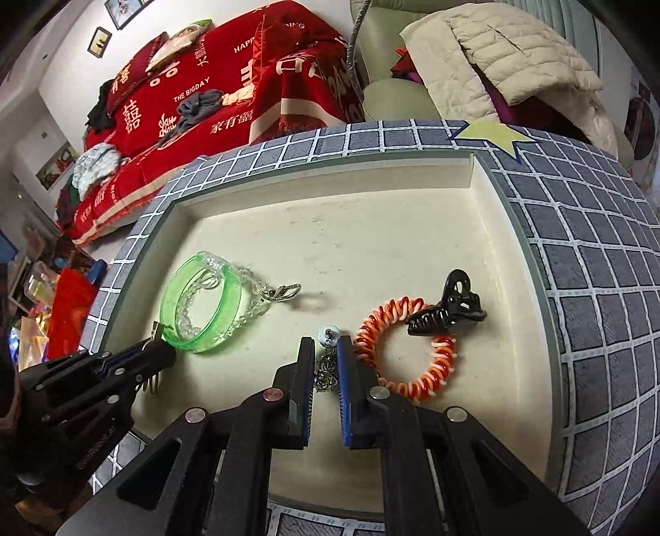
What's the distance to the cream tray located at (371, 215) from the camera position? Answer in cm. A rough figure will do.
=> 18 centimetres
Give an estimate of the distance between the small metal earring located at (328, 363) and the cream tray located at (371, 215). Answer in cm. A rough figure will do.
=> 11 centimetres
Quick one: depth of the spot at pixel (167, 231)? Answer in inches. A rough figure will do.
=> 9 inches
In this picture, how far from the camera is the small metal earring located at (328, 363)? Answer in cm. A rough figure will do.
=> 12 centimetres
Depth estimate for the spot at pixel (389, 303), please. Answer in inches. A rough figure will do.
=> 5 inches
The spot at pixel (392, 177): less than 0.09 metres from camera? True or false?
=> false
